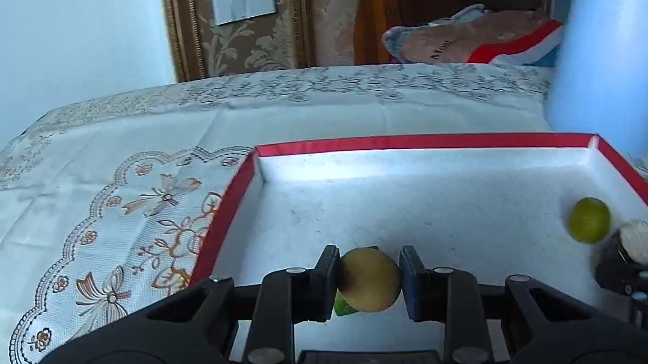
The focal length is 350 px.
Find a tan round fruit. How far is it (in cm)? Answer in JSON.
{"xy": [368, 275], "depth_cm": 13.3}
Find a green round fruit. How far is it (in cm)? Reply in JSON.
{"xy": [588, 223], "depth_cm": 20.1}
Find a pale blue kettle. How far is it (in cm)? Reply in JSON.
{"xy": [619, 63], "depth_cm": 27.8}
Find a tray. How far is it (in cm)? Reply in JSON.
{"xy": [482, 204], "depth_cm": 25.4}
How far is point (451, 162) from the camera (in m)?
0.28
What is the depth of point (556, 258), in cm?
20.6
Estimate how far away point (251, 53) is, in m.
0.87
